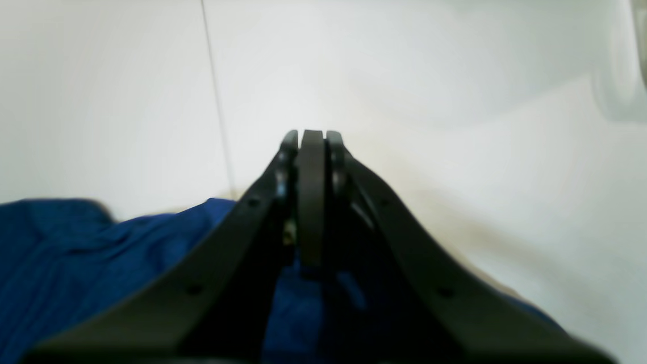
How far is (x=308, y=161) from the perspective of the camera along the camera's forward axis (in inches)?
3.95

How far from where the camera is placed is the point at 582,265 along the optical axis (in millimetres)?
185

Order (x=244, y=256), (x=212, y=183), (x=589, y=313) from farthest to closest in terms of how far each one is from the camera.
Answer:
(x=212, y=183)
(x=589, y=313)
(x=244, y=256)

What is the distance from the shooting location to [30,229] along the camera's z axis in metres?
0.260

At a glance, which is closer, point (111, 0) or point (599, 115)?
point (599, 115)

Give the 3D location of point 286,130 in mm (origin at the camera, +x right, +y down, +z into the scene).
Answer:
(-28, -38, 231)

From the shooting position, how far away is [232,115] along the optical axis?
24.1cm

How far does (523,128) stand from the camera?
20.0 centimetres

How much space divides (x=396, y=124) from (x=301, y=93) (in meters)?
0.073

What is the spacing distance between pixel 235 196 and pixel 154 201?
2.72 inches

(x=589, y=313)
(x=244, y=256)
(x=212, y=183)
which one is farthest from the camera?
(x=212, y=183)

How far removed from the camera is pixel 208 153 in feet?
0.792

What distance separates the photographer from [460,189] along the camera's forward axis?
0.203 m

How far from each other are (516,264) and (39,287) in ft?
1.177

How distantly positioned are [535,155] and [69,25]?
0.407 metres

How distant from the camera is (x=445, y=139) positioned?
208 millimetres

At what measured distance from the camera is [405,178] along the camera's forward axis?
0.210m

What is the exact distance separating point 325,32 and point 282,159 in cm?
17.1

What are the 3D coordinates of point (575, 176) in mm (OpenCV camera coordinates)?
(154, -4, 191)

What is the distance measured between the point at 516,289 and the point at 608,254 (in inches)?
2.18

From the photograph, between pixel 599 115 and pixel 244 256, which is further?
pixel 599 115

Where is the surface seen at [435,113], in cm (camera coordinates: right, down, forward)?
(7.6, -4.7, 21.1)

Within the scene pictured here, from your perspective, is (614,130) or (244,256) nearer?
(244,256)
